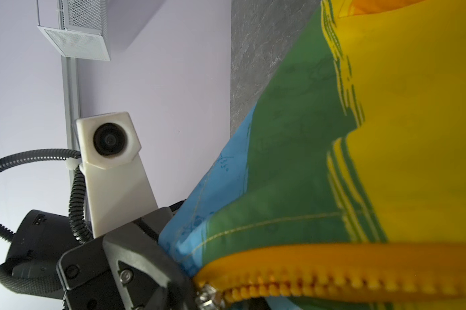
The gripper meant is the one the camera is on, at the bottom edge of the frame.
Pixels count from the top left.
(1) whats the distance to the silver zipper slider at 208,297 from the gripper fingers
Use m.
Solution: 0.014
